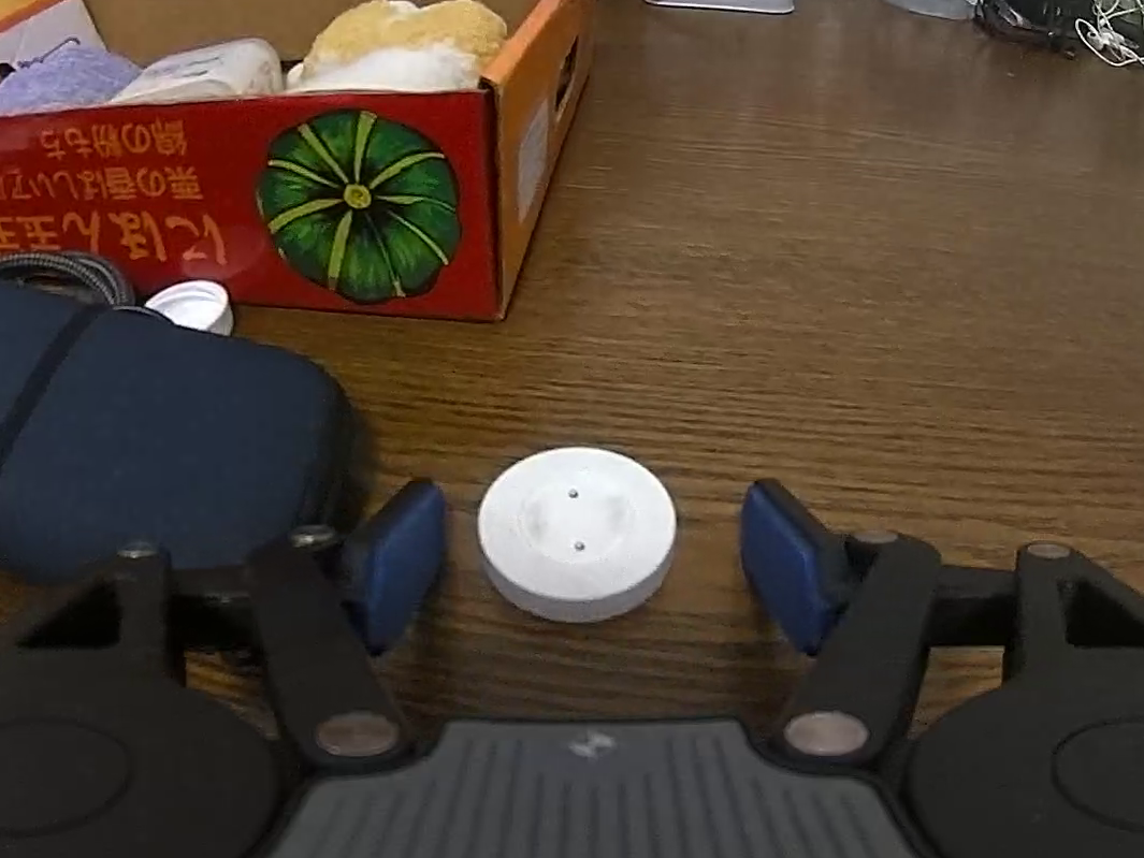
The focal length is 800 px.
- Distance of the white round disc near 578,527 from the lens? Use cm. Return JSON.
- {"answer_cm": 15.7}
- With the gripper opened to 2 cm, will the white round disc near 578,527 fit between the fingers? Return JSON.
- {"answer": false}
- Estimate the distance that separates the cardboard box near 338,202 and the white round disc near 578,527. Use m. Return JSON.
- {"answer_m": 0.108}
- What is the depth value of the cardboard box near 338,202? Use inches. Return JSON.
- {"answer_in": 8.1}
